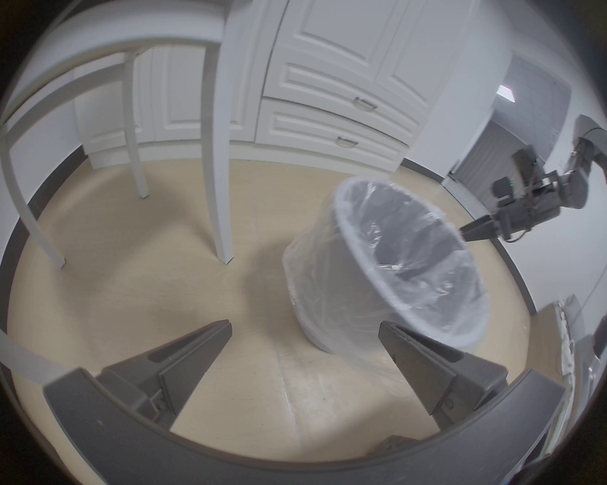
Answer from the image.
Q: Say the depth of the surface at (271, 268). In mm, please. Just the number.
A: 357
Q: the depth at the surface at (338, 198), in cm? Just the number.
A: 14.8
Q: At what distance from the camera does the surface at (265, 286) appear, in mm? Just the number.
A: 327
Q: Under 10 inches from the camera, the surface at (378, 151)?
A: Nope
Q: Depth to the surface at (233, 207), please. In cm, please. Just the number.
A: 44.4
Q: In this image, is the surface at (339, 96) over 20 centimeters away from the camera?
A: Yep
